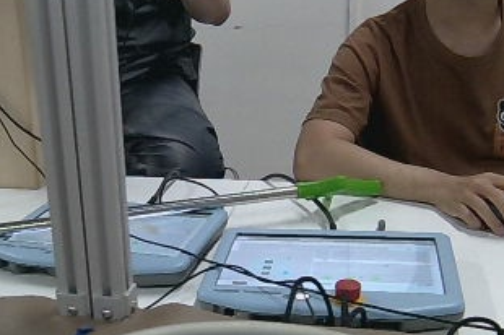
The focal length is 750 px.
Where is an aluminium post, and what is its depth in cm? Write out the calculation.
Pixel: (75, 75)
Opposite edges: (34, 86), (117, 79)
Span in the image = √((117 - 34)² + (86 - 79)²) = 83 px
Actual span ≈ 6.7 cm
Distance = focal length × actual span / span in the image = 750 × 6.7 / 83 = 60.5 cm
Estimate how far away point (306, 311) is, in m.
0.820
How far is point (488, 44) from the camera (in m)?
1.366
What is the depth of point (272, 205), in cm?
118.9
